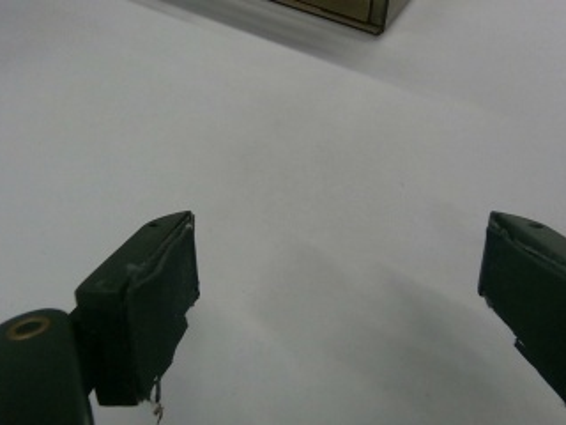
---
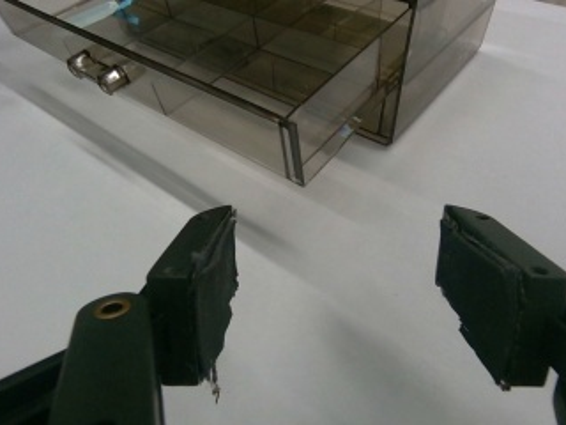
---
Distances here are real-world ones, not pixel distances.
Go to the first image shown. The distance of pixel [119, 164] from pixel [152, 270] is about 10.3 cm.
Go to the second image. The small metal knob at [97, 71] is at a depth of 17.6 cm.
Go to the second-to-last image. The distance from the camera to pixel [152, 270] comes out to 7.2 cm.
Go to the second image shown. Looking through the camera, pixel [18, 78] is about 27.3 cm away.
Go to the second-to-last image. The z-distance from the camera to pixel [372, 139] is 15.7 cm.
